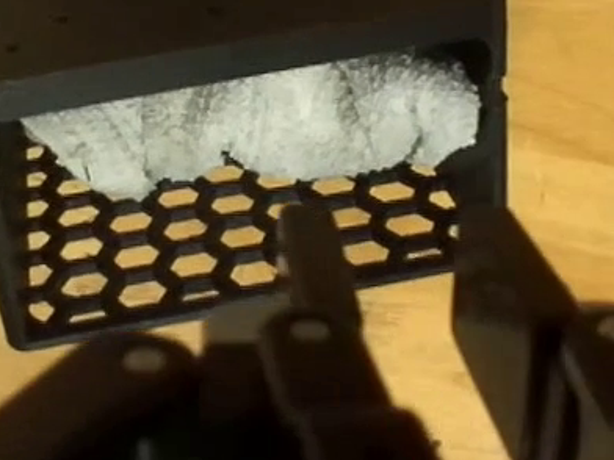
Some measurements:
the point at (193, 7) camera range: 27.8 cm
the point at (182, 25) camera range: 26.8 cm
the point at (613, 157) camera range: 47.1 cm
the point at (209, 50) camera range: 25.9 cm
the point at (49, 213) camera range: 31.4 cm
the point at (577, 99) camera range: 45.2 cm
3D dist the point at (182, 25) to the point at (464, 398): 30.5 cm
